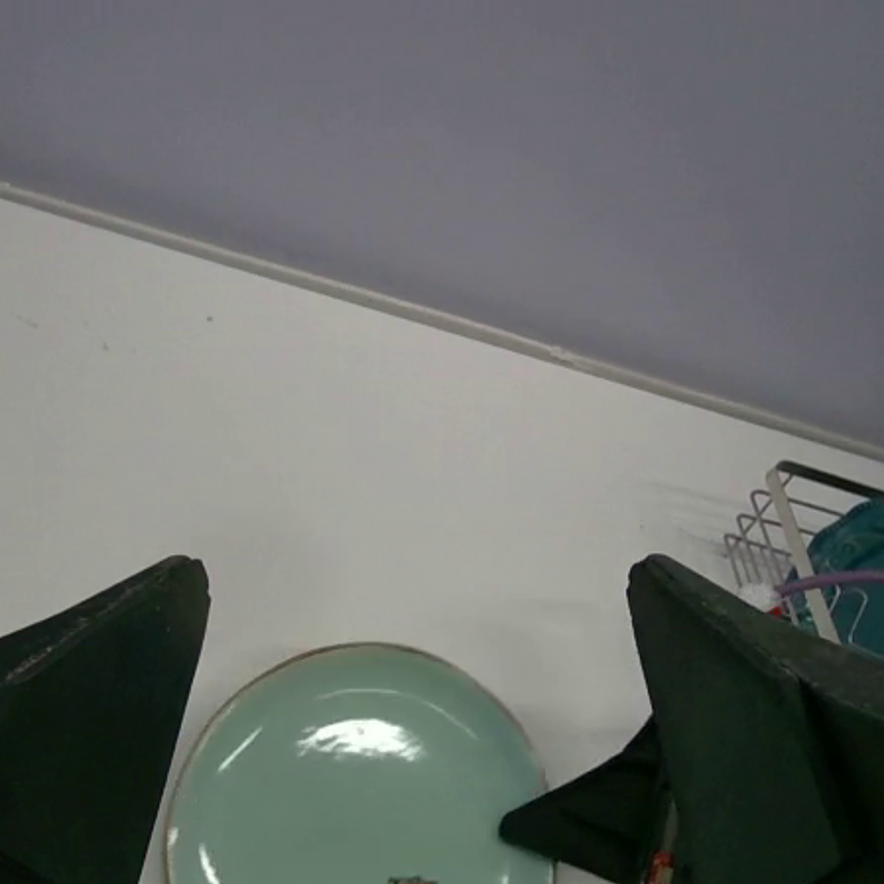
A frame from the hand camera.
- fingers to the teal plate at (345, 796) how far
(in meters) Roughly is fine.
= 0.32
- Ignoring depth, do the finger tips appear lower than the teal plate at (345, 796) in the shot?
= no
